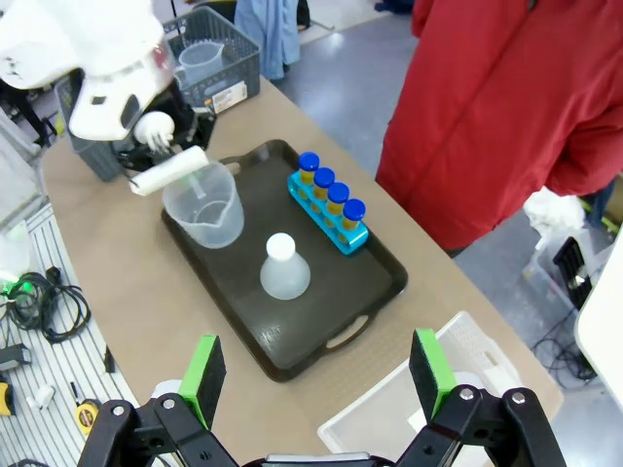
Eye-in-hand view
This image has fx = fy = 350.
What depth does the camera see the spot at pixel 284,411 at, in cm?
Close to 51.2 cm.
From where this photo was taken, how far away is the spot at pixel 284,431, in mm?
498 mm from the camera.
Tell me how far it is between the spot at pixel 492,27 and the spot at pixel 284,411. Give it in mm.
Straight line: 659 mm.
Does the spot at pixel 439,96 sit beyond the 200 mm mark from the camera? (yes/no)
Yes
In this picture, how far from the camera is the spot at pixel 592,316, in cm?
57.2 cm, roughly.
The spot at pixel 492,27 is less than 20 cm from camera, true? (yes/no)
No
